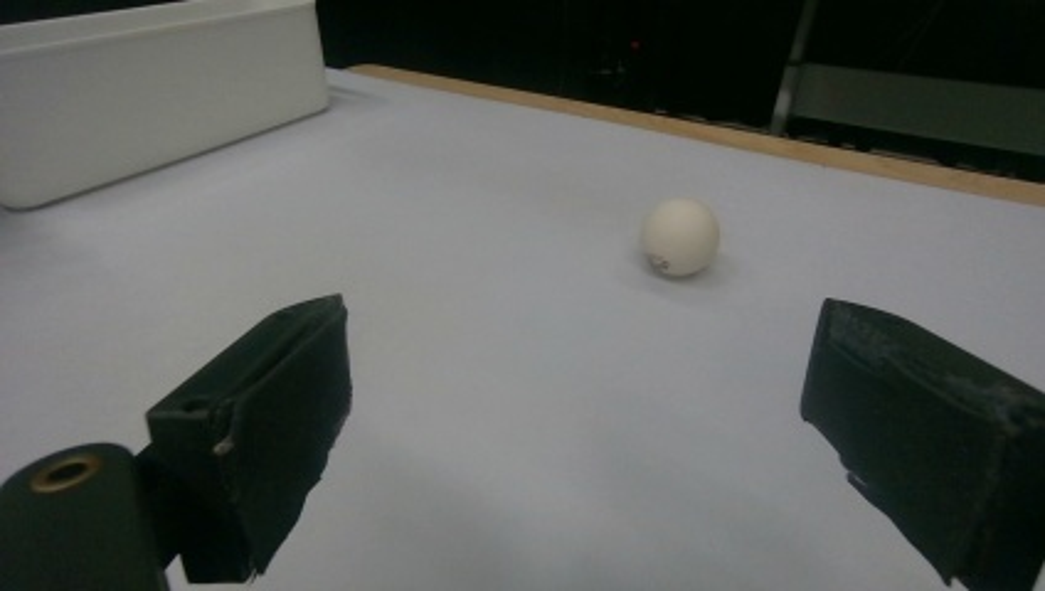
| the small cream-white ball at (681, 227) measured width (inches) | 1.5 |
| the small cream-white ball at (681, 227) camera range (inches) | 10.4 |
